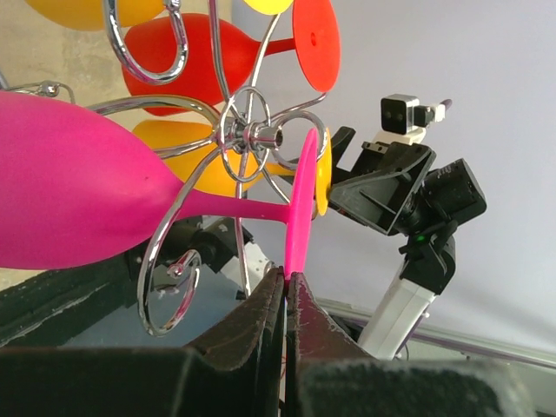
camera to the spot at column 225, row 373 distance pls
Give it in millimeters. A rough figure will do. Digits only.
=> 42
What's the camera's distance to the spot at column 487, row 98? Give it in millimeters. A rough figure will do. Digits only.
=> 666
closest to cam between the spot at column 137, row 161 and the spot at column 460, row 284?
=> spot at column 137, row 161
